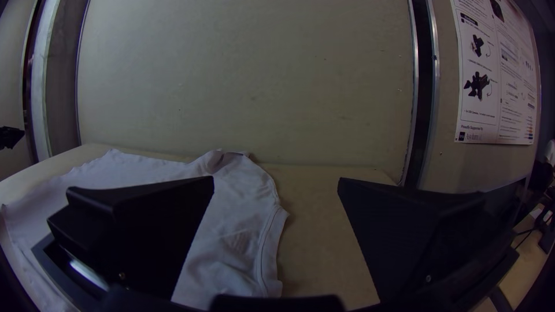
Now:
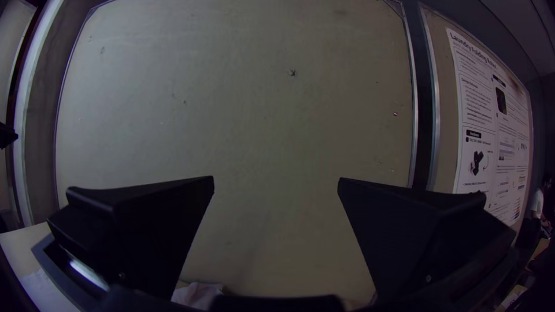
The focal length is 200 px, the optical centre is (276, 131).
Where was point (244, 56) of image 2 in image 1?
out of view
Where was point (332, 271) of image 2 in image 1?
[358, 125]
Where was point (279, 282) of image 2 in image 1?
[307, 140]
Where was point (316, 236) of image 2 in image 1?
[337, 82]
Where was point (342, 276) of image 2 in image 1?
[369, 133]
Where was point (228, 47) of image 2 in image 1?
out of view
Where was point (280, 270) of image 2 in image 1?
[307, 124]
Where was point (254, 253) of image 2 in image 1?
[279, 105]
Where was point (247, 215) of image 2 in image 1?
[270, 64]
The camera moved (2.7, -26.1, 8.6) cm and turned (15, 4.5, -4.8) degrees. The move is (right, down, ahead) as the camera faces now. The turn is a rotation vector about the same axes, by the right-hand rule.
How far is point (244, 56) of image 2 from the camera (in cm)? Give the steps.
Match in image 1: out of view, so can't triangulate
Depth by eye: about 51.4 cm
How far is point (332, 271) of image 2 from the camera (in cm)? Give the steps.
Match in image 1: (358, 125)
Lens distortion: too large to triangulate
Depth by eye: about 45.3 cm
